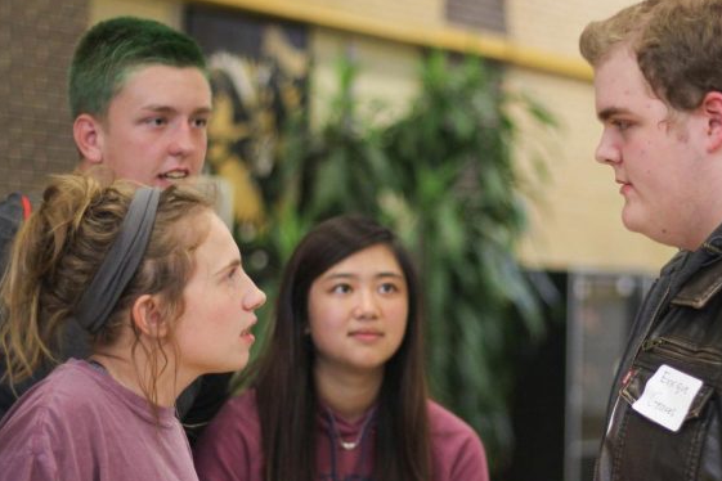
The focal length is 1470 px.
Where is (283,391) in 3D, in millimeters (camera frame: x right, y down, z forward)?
(-147, 289, 2816)

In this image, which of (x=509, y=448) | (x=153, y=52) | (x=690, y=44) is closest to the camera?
(x=690, y=44)

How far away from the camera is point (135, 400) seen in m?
2.03

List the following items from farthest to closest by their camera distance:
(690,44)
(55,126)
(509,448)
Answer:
1. (509,448)
2. (55,126)
3. (690,44)

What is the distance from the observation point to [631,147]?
5.96 ft

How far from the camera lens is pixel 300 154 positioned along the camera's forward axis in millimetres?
8099

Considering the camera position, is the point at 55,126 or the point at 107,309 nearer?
the point at 107,309

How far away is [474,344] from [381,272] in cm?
519

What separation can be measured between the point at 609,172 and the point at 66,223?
9625 millimetres

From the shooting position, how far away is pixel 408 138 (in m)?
8.26

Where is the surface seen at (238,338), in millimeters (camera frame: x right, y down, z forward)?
(-173, 139, 2090)

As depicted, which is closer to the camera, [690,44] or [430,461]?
[690,44]

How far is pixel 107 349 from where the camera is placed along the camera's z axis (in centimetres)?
207

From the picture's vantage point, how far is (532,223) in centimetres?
1053

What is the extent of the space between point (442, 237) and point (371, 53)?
206 centimetres

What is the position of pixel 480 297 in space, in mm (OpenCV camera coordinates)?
(666, 318, 8157)

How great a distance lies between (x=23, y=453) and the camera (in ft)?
6.14

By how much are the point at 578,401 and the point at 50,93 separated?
4.20 metres

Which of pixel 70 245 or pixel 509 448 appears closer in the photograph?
pixel 70 245

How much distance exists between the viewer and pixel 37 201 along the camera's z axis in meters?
2.31

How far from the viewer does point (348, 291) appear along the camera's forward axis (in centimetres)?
289

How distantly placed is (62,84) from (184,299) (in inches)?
227

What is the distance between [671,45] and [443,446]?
1.31 m
